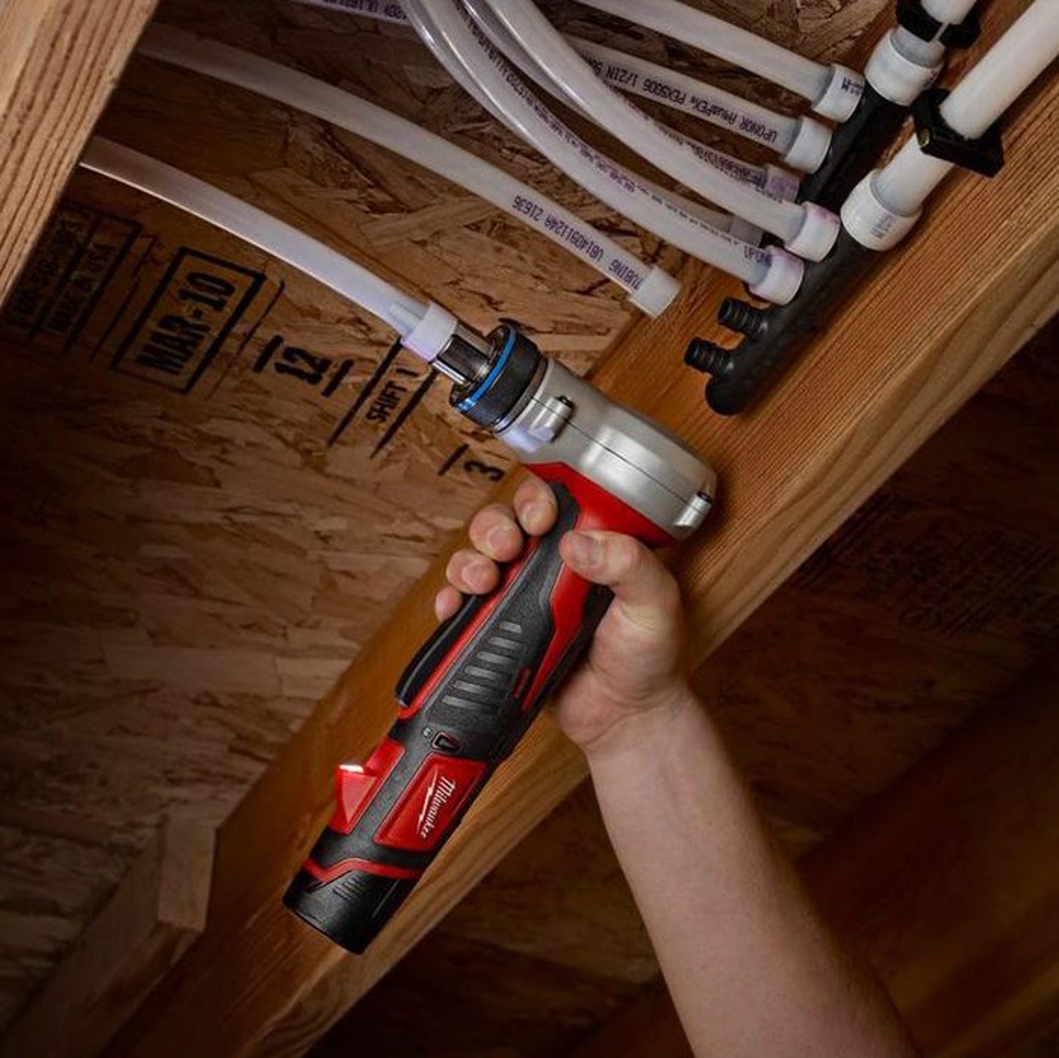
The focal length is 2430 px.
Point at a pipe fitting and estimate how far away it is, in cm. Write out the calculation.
Location: (897, 73)
Edge pixels: (872, 55), (922, 90)
Size in the image = sqrt((922 - 872)^2 + (90 - 55)^2) = 61 px
True size ≈ 2.8 cm
Distance = focal length * true size / size in the image = 2430 * 2.8 / 61 = 111.5 cm
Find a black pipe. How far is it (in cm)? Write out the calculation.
Location: (778, 329)
Edge pixels: (707, 394), (867, 248)
Size in the image = sqrt((867 - 707)^2 + (394 - 248)^2) = 217 px
True size ≈ 10.5 cm
Distance = focal length * true size / size in the image = 2430 * 10.5 / 217 = 117.6 cm
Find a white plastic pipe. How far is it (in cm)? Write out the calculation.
Location: (421, 152)
Edge pixels: (153, 24), (675, 288)
Size in the image = sqrt((675 - 153)^2 + (288 - 24)^2) = 585 px
True size ≈ 27.6 cm
Distance = focal length * true size / size in the image = 2430 * 27.6 / 585 = 114.6 cm
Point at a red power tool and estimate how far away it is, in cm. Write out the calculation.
Location: (493, 630)
Edge pixels: (339, 943), (607, 398)
Size in the image = sqrt((607 - 339)^2 + (943 - 398)^2) = 607 px
True size ≈ 30.3 cm
Distance = focal length * true size / size in the image = 2430 * 30.3 / 607 = 121.3 cm
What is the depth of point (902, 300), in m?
1.147
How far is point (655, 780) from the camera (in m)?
1.285
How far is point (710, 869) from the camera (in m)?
1.291
